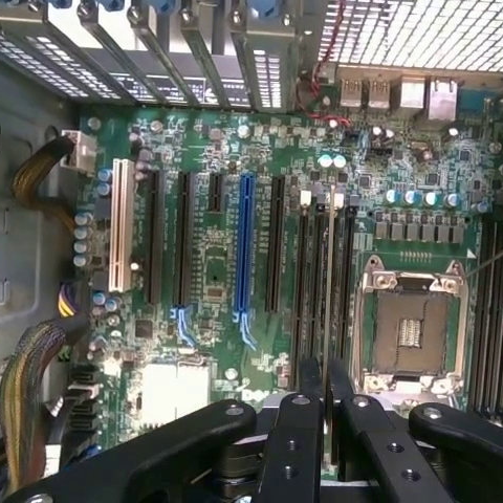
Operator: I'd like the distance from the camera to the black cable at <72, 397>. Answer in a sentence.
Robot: From the viewpoint of this photo, the black cable at <72, 397> is 260mm away.
